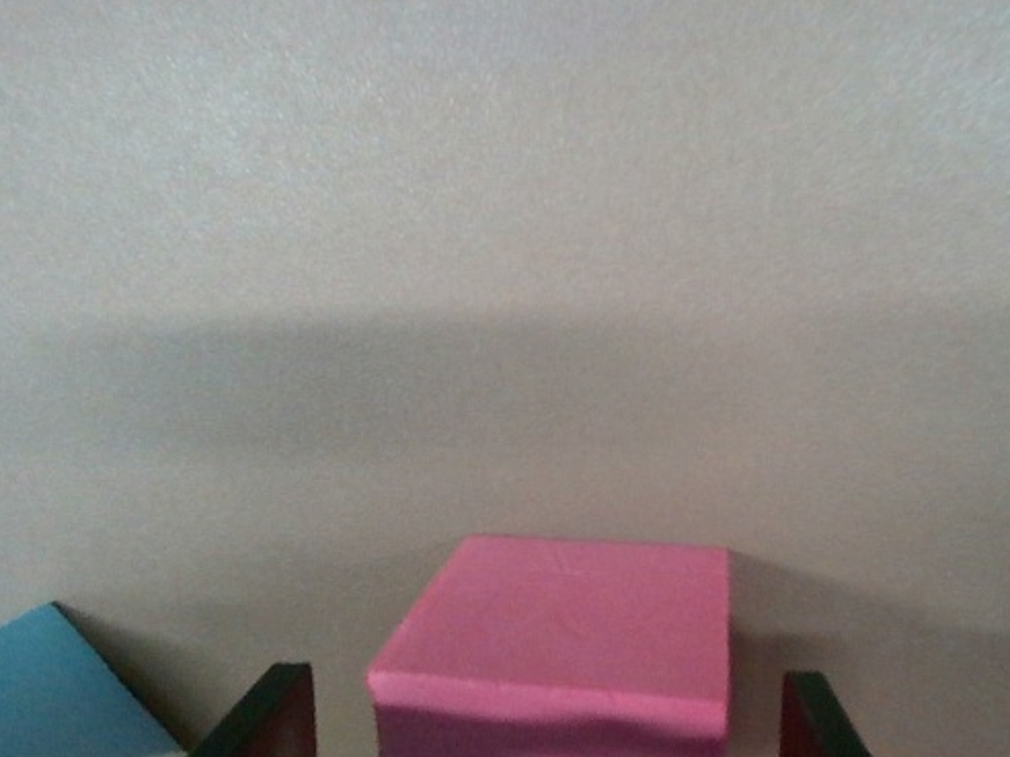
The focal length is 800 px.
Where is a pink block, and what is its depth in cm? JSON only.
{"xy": [549, 690], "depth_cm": 12.4}
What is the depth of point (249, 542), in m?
0.195
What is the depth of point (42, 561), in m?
0.207
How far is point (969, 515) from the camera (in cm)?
16.3
